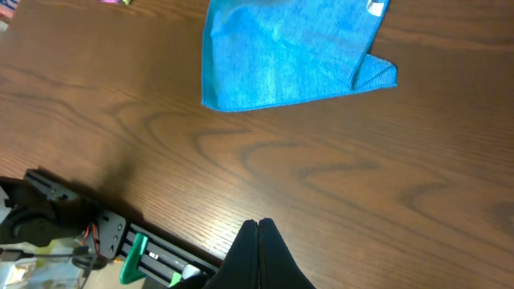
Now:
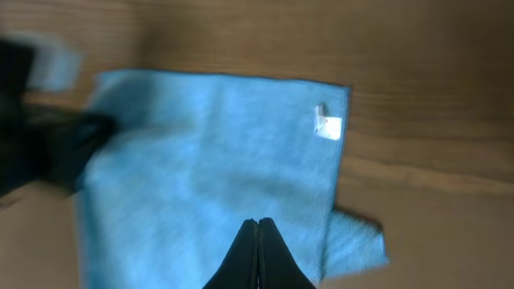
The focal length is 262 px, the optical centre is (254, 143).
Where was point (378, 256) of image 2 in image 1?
[390, 80]
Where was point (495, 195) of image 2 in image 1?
[474, 48]
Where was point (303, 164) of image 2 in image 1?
[353, 27]
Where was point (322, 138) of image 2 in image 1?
[369, 13]
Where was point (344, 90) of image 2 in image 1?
out of view
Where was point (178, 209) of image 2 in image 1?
[266, 50]
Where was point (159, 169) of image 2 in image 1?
[258, 27]
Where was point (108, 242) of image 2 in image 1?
[216, 69]
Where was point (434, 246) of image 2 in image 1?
[428, 76]
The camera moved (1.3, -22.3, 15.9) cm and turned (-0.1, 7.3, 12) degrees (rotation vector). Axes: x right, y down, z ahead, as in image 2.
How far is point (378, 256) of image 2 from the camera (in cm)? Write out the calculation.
Same point in image 1: (390, 80)
Lens distortion: small
Corrected for the turn = (390, 80) rotated by (0.1, -7.3, -12) degrees = (335, 61)
Parallax in y = 61 − 256 = -195 px
Pixels from centre = 61 − 143 = -82 px
Depth = (focal length × move down − pixels from centre × move ahead) / parallax = (262 × (-22.3) − (-82) × 15.9) / (-195) = (-5842.6 − (-1303.8)) / (-195) = -4538.8 / (-195) = 23.3 cm
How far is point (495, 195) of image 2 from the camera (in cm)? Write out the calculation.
Same point in image 1: (474, 48)
Lens distortion: small
Corrected for the turn = (474, 48) rotated by (0.1, -7.3, -12) degrees = (401, 19)
Parallax in y = 19 − 195 = -176 px
Pixels from centre = 19 − 143 = -124 px
Depth = (focal length × move down − pixels from centre × move ahead) / parallax = (262 × (-22.3) − (-124) × 15.9) / (-176) = (-5842.6 − (-1971.6)) / (-176) = -3871 / (-176) = 22.0 cm
